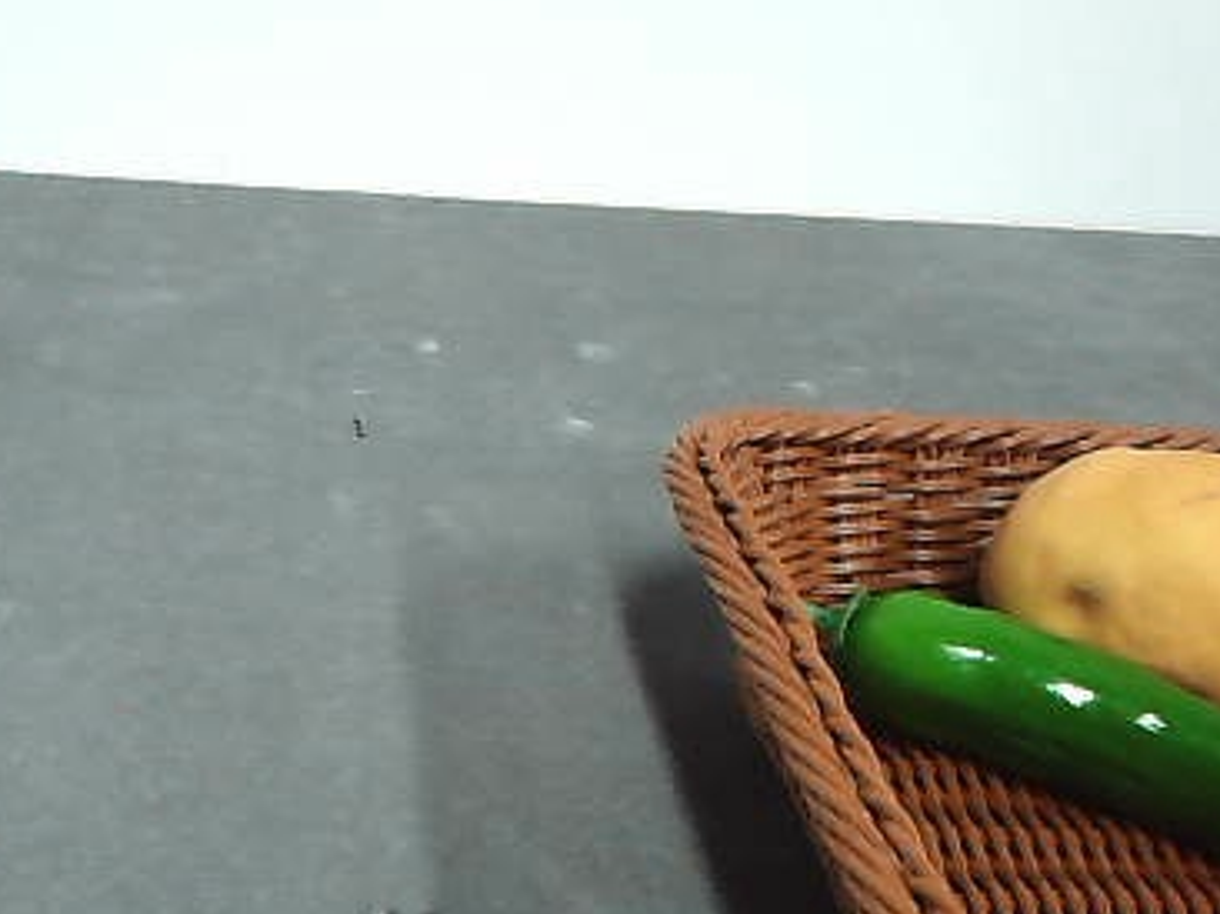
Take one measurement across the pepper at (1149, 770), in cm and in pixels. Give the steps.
Real size: about 2.9 cm
Endpoints: (1125, 817), (1189, 692)
Size in the image = sqrt((1189 - 1125)^2 + (817 - 692)^2) = 140 px
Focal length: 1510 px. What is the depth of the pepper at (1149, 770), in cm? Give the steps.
Distance from the camera = focal length * real size / size in the image = 1510 * 2.9 / 140 = 31.3 cm
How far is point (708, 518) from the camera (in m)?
0.333
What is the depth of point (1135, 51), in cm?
72.0
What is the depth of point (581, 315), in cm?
61.4
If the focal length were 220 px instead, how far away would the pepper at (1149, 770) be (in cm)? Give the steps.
Distance from the camera = focal length * real size / size in the image = 220 * 2.9 / 140 = 4.6 cm
